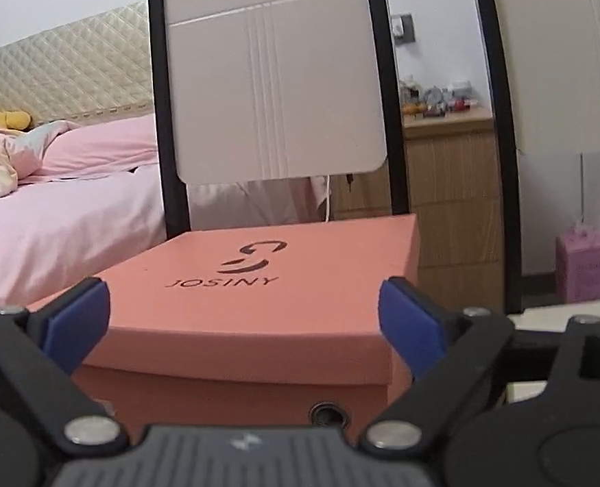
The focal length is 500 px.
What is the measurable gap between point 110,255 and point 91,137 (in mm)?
765

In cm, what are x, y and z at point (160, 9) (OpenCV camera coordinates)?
(-20.3, -34.2, 67.9)

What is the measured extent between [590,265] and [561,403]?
1280mm

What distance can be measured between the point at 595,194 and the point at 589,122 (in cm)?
97.3

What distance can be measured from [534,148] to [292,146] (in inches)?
12.20

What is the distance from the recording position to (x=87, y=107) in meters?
1.594

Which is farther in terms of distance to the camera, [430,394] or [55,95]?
[55,95]

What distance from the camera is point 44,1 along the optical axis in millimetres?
1650

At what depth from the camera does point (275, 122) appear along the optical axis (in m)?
0.661

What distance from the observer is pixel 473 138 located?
1.030 meters

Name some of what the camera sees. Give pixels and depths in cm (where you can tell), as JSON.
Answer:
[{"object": "wooden nightstand", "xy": [448, 188], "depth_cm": 107.6}, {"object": "salmon-pink lidded shoe box", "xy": [258, 304]}, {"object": "pink container", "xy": [585, 266], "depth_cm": 114.5}]

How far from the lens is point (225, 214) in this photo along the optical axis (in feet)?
2.926

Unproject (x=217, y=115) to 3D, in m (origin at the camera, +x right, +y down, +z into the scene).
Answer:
(-0.112, -0.175, 0.682)

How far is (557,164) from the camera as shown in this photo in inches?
55.55

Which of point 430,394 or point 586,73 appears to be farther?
point 586,73

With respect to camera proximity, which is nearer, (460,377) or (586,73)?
(460,377)

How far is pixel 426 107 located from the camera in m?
1.367

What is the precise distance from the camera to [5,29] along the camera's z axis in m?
1.727
